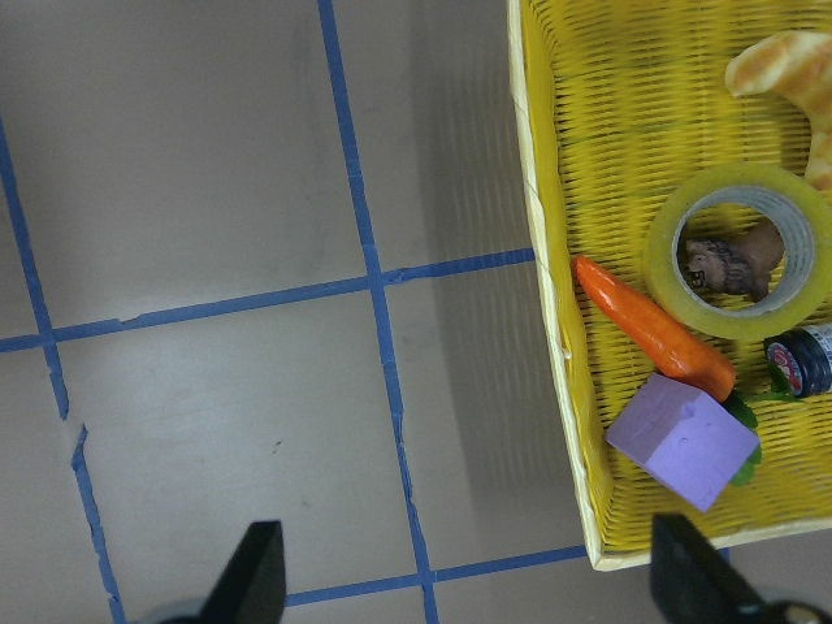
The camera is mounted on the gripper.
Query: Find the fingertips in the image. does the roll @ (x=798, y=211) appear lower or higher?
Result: higher
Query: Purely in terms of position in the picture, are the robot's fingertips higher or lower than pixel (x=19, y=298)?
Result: lower
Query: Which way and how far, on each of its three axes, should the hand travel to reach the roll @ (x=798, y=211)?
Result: right: 21.7 cm, then up: 9.8 cm, then forward: 21.8 cm
